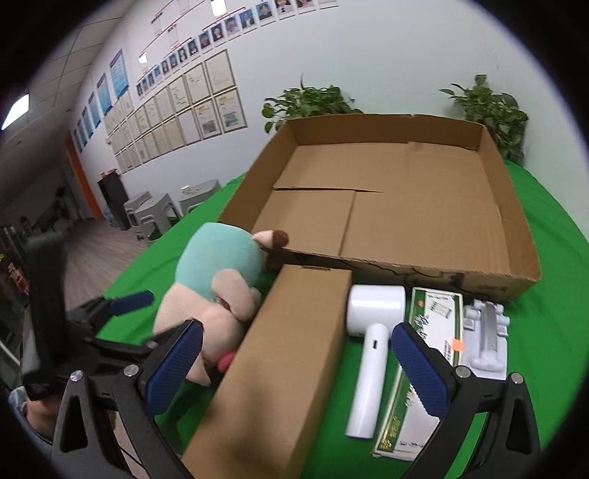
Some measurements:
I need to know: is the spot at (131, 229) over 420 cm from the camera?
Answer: Nope
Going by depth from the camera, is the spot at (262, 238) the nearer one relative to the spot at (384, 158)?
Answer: Yep
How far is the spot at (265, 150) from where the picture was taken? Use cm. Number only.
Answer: 40.6
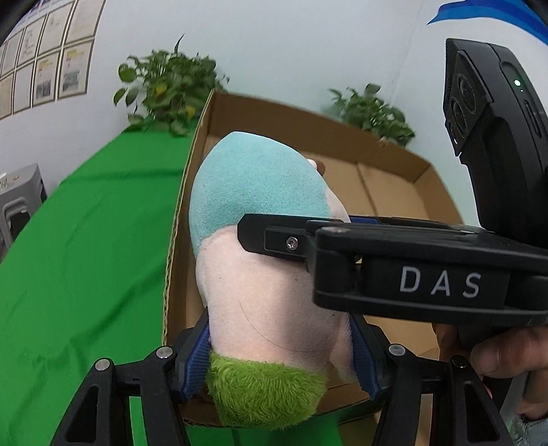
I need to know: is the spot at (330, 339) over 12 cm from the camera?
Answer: Nope
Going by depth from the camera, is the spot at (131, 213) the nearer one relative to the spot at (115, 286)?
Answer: Nope
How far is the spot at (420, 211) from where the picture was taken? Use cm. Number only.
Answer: 42.0
